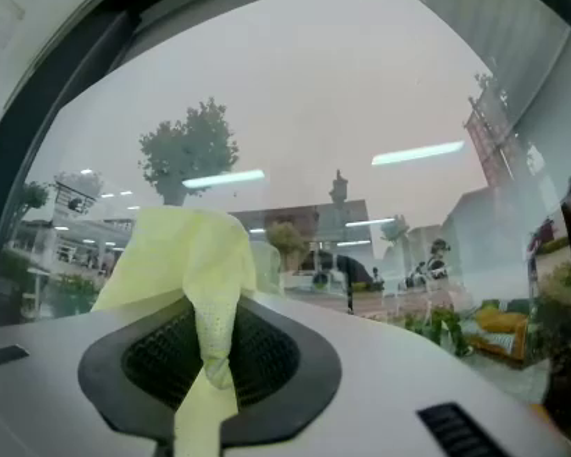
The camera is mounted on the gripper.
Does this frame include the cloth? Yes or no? Yes.
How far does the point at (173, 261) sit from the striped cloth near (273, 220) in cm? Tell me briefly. I can't answer that: there isn't a striped cloth in the photo.
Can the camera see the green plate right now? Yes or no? No.
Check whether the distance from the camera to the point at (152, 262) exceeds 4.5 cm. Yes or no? Yes.
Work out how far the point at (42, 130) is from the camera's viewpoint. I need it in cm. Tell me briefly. Roughly 29.9 cm.
